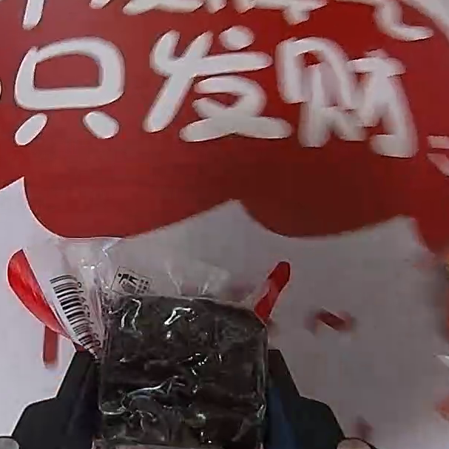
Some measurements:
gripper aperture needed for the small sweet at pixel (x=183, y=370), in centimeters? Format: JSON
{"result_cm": 4}

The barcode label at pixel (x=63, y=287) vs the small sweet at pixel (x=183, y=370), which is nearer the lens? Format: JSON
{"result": "small sweet"}

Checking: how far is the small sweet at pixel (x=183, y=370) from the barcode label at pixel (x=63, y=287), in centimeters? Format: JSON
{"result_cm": 4}

